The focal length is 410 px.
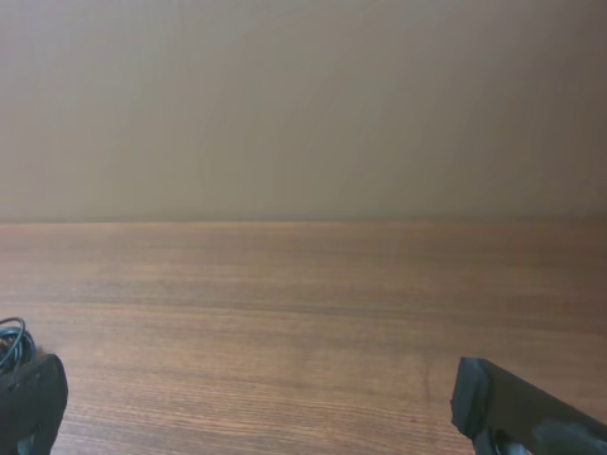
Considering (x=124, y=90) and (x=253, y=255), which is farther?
(x=124, y=90)

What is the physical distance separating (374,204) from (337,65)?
0.205 metres

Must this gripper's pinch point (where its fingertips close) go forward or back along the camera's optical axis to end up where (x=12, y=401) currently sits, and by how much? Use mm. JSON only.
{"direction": "back", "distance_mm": 25}

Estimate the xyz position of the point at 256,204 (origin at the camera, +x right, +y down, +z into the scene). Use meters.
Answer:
(-0.076, -0.037, 0.642)

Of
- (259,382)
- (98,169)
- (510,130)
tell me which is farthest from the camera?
(98,169)

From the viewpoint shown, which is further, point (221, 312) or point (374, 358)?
point (221, 312)

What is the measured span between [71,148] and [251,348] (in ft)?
1.555

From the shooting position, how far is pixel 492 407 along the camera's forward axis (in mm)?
86

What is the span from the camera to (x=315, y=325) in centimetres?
40.9

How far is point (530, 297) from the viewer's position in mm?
438

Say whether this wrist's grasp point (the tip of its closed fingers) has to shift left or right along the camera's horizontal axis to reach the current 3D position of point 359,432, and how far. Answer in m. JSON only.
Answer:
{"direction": "right", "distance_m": 0.049}

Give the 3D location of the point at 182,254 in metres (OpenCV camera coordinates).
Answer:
(-0.167, 0.037, 0.554)

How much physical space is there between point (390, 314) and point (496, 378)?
1.127 ft

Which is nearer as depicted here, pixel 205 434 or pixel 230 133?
pixel 205 434

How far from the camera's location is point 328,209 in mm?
634

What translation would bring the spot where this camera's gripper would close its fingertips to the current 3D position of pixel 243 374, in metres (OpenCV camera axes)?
(-0.043, 0.093, 0.256)

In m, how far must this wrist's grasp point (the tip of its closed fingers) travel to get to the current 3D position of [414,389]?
0.274

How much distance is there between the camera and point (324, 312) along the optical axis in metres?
0.427

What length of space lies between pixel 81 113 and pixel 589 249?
2.356ft

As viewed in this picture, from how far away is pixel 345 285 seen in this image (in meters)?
0.473

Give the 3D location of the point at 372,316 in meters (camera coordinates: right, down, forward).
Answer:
(0.068, 0.089, 0.418)

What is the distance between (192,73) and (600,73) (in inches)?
20.25

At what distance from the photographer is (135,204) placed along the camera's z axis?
0.662 m

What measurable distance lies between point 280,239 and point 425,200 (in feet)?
0.719

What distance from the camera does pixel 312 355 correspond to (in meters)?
0.370

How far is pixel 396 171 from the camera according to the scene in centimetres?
59.9

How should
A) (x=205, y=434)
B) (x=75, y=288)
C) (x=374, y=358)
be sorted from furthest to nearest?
1. (x=75, y=288)
2. (x=374, y=358)
3. (x=205, y=434)
